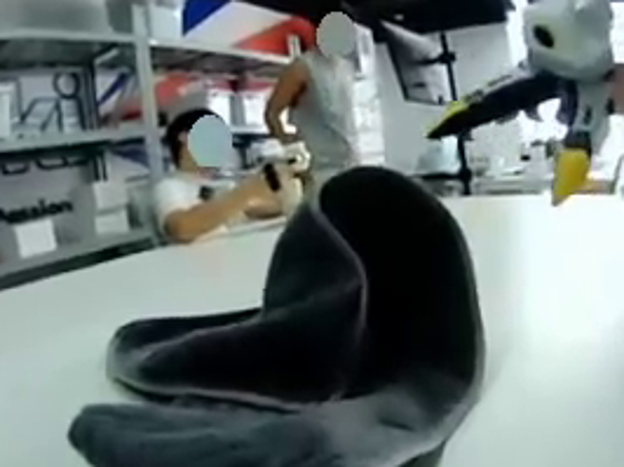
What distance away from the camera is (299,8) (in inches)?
196.71

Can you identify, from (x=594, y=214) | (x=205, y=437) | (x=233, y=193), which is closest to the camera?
(x=205, y=437)

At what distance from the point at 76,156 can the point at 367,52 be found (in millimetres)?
3610

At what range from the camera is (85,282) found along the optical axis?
3.195 feet

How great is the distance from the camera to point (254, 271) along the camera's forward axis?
85.6cm

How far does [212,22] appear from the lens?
14.905 ft

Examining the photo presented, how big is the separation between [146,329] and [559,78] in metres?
0.475

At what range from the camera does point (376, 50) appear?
5.573 metres

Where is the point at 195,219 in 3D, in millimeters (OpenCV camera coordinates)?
(-344, -45, 1443)

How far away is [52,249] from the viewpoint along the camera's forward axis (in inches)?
93.82

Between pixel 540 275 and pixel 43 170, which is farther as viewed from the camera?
pixel 43 170

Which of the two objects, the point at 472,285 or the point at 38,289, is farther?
the point at 38,289

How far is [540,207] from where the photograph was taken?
1310mm

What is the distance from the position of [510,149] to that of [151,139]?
4.113 m

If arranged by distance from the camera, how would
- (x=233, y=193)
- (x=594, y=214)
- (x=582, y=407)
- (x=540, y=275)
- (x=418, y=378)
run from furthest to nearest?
1. (x=233, y=193)
2. (x=594, y=214)
3. (x=540, y=275)
4. (x=418, y=378)
5. (x=582, y=407)

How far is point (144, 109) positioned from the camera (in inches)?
111.03

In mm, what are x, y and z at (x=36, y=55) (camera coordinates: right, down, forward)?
(-1675, -1161, 2597)

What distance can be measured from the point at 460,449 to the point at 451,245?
0.151 metres

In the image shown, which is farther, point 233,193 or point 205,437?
point 233,193

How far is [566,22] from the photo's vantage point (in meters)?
0.345

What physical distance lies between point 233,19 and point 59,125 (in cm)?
236.9

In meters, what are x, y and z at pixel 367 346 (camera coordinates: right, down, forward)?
(0.040, 0.080, 0.348)
